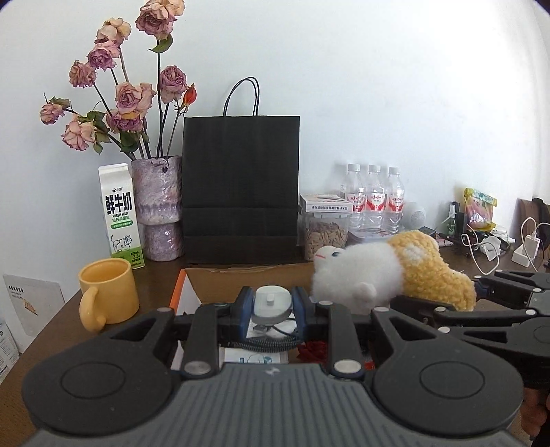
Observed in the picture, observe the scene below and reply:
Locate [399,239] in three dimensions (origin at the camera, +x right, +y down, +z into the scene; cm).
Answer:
(10.1, 0.8, 18.7)

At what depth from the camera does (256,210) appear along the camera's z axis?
21.84 inches

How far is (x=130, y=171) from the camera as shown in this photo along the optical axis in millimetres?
502

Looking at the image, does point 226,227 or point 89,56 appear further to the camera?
point 226,227

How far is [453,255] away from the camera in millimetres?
618

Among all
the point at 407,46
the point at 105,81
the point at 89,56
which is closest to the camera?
the point at 89,56

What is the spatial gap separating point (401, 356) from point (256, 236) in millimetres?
515

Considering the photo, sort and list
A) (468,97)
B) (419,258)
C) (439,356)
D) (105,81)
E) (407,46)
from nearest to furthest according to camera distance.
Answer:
(439,356), (419,258), (105,81), (407,46), (468,97)

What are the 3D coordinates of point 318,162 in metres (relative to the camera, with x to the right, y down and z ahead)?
(0.118, -0.176, 0.649)

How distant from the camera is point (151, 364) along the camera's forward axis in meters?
0.056

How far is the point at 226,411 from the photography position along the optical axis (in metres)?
0.044

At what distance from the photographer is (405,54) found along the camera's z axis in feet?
1.874

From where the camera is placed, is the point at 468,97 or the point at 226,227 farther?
the point at 468,97

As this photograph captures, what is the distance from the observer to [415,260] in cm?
16.8

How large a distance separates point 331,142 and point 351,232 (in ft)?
0.788

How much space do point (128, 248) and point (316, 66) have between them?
0.643 m

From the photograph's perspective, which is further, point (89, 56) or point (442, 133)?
point (442, 133)

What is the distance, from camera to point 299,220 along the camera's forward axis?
61.2cm

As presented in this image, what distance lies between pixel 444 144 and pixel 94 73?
987 mm

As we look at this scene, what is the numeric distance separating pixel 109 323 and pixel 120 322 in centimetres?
1.9

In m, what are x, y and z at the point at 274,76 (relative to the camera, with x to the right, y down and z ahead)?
(0.004, -0.391, 0.572)

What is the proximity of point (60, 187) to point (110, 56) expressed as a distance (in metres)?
0.495

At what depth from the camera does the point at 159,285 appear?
464mm
